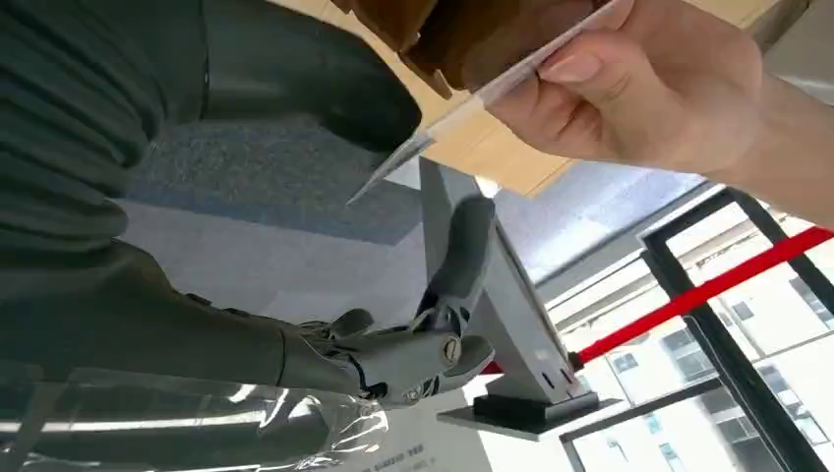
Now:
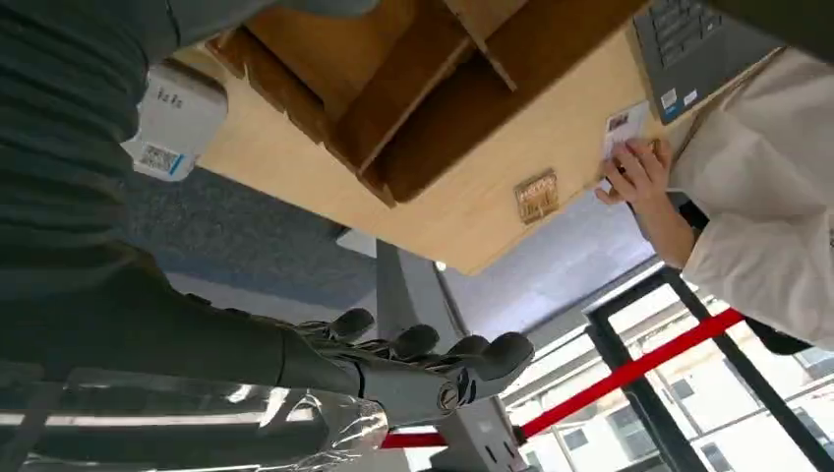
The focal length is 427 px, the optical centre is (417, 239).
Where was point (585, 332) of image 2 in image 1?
[640, 257]
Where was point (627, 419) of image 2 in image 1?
[682, 342]
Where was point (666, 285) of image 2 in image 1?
[733, 204]
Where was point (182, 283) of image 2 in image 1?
[233, 225]
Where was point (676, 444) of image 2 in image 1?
[737, 368]
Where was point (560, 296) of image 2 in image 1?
[613, 221]
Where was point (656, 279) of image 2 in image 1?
[722, 198]
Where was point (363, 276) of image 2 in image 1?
[410, 209]
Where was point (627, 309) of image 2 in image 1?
[688, 231]
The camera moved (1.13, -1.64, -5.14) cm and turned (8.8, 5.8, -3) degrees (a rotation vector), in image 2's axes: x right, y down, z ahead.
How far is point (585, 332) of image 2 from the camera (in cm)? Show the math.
Same point in image 1: (640, 257)
Lens distortion: small
With the camera's turn undone = (640, 257) rotated by (-8.8, -5.8, 3) degrees = (588, 332)
Shift in x = 588 - 585 = 3 px, too small to triangulate
Estimated depth ≈ 349.3 cm
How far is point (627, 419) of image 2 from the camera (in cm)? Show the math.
Same point in image 1: (682, 342)
Lens distortion: small
With the camera's turn undone = (682, 342) rotated by (-8.8, -5.8, 3) degrees = (630, 420)
Shift in x = 630 - 627 = 3 px, too small to triangulate
Estimated depth ≈ 317.8 cm
